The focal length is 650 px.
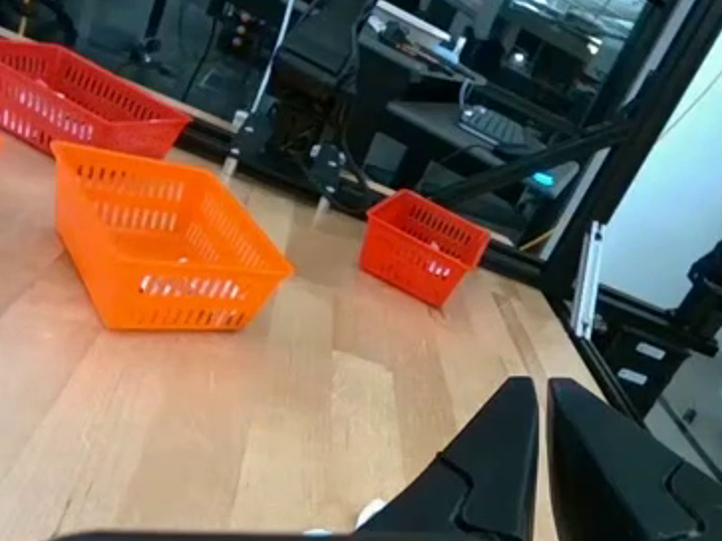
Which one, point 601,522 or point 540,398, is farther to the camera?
point 540,398

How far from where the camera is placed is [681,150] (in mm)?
2966

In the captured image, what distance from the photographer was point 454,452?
7.6 centimetres

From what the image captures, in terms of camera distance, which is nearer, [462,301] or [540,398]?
[540,398]

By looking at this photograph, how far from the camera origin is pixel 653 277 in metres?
3.081

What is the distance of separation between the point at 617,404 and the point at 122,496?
465 millimetres

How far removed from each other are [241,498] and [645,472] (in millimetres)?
280

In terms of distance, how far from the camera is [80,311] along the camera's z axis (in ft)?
1.358

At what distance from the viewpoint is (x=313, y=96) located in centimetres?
71.7

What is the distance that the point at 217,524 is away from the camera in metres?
0.305

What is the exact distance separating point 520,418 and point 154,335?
0.367 metres

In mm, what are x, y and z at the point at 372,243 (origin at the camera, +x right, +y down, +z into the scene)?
(14, -25, 630)

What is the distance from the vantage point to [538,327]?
0.703 meters

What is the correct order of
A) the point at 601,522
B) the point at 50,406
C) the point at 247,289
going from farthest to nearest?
the point at 247,289 > the point at 50,406 > the point at 601,522

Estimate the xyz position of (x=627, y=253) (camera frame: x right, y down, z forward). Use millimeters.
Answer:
(1345, -87, 3098)

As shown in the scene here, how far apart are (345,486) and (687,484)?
31.0 centimetres

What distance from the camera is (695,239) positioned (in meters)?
2.983

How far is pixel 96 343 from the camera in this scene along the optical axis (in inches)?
15.41

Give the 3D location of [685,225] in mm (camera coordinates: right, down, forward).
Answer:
(1606, -226, 2998)

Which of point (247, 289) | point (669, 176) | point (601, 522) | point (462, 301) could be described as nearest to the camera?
point (601, 522)

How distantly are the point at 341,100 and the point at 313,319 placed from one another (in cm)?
30.1

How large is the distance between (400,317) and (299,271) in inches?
3.87

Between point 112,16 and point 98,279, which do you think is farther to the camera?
point 112,16
